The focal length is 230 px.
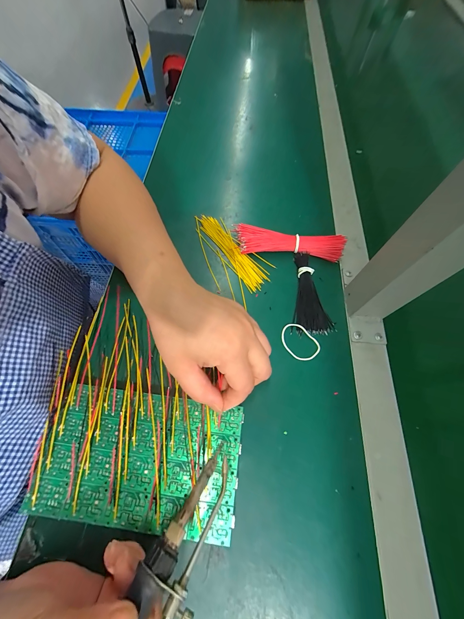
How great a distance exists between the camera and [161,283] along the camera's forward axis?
0.20 metres

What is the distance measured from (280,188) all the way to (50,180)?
1013 millimetres

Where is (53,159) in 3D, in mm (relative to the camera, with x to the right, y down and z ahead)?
(-163, -137, 211)

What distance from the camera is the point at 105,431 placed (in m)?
0.21

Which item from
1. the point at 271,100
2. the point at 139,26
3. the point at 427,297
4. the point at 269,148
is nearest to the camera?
the point at 427,297

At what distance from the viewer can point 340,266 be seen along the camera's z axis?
301 millimetres

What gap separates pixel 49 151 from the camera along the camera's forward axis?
20.6cm

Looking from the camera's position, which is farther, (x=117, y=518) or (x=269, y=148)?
(x=269, y=148)

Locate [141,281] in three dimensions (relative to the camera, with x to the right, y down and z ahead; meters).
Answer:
(-0.078, -0.025, 0.201)

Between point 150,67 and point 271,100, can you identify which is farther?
point 150,67

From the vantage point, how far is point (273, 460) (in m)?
0.22

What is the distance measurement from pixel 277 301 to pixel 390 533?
0.23m

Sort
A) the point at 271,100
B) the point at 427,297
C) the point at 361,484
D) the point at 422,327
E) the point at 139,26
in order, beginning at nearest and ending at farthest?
the point at 361,484
the point at 427,297
the point at 422,327
the point at 271,100
the point at 139,26

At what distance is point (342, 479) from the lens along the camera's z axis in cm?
21.0

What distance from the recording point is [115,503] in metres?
0.19

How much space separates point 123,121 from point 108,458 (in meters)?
1.05

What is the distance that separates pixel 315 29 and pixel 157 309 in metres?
0.91

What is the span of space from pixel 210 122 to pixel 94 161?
134.0 centimetres

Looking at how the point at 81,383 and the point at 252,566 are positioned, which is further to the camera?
the point at 81,383

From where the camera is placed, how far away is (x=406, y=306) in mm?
569

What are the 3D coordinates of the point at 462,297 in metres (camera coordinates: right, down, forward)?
(0.487, -0.025, 0.487)

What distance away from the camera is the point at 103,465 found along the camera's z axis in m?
0.20

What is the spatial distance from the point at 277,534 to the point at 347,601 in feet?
0.21
